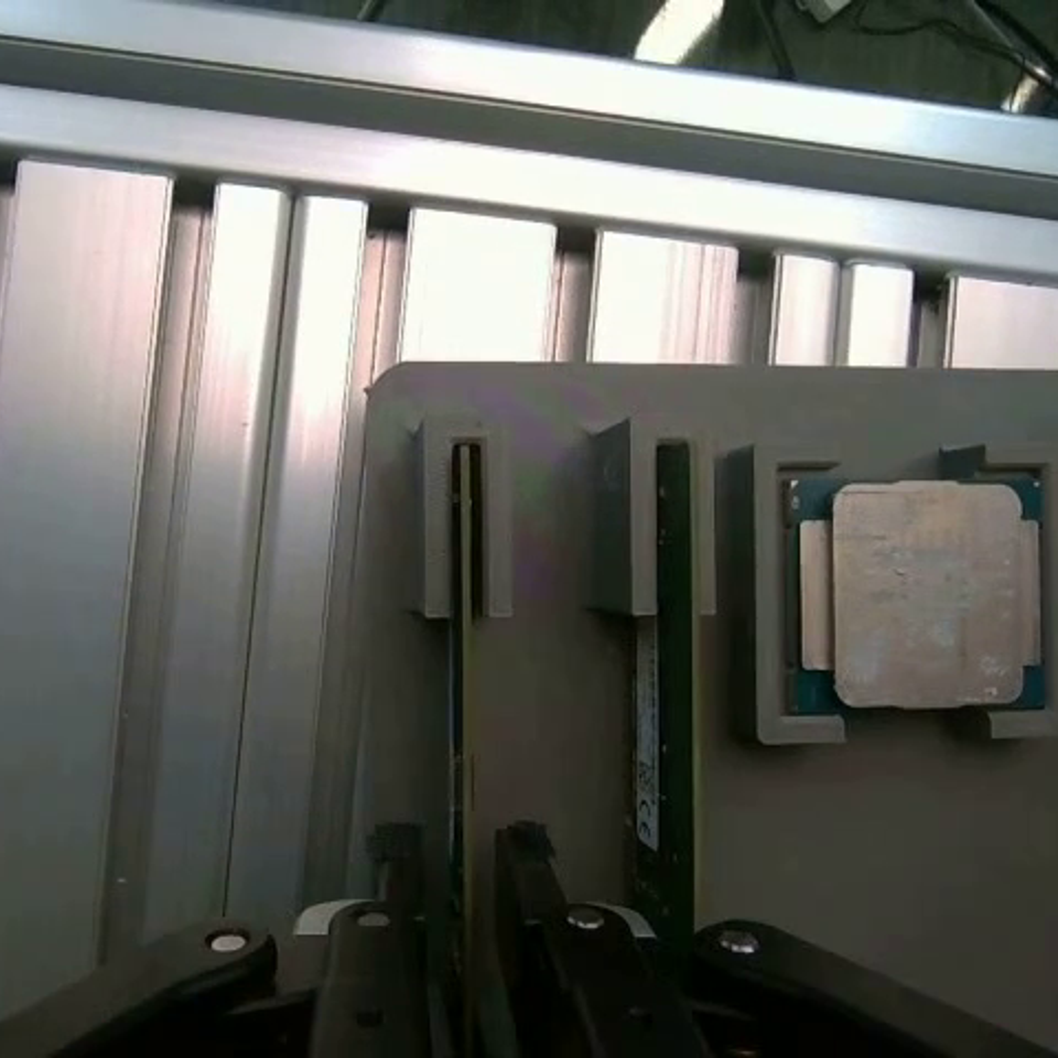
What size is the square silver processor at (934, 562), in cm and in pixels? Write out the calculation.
Physical span ≈ 4.4 cm
Edges: (934, 481), (934, 708)
Span in the image = 708 - 481 = 227 px
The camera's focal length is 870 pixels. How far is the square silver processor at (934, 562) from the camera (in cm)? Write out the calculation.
Depth = focal length * physical span / span in the image = 870 * 4.4 / 227 = 16.9 cm
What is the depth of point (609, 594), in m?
0.165
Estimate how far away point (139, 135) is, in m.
0.179
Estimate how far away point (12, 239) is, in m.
0.177
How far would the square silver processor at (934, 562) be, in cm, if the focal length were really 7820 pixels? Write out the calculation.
Depth = focal length * physical span / span in the image = 7820 * 4.4 / 227 = 151.6 cm
